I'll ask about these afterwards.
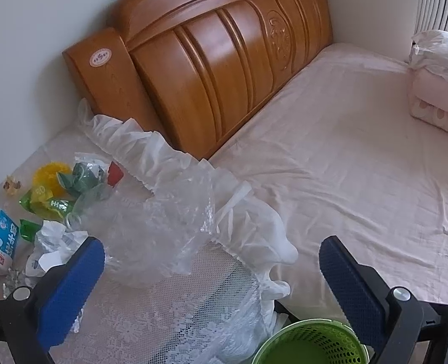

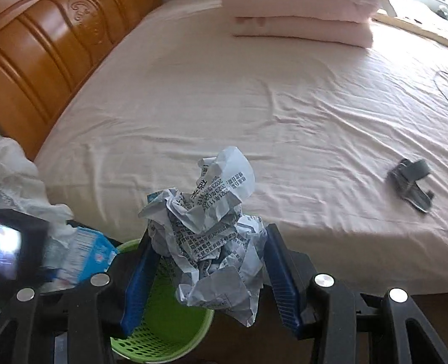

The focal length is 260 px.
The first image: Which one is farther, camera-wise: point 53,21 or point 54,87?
point 54,87
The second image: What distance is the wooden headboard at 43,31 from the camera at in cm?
67.4
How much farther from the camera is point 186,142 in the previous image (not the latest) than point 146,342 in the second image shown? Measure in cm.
23.0
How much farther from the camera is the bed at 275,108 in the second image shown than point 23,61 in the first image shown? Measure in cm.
31.0
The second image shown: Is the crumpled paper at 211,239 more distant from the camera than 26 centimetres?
No
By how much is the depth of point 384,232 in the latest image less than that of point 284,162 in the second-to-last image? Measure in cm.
32.0
